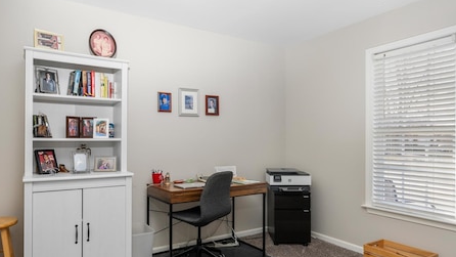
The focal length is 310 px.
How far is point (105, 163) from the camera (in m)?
2.836
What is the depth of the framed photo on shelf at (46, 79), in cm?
257.4
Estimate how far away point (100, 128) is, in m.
2.768
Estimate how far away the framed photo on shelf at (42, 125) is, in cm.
257.2
